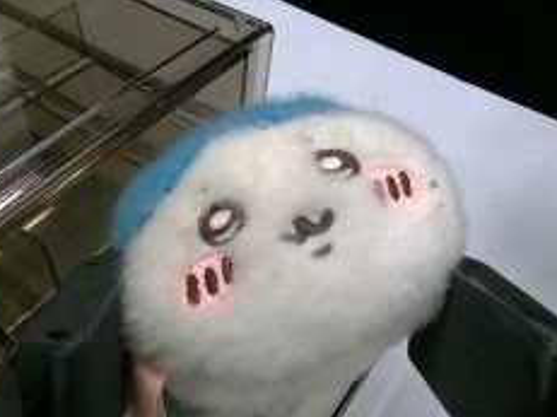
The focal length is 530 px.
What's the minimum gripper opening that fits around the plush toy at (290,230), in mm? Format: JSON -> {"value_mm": 59}
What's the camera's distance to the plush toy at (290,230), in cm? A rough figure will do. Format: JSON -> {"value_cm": 8}
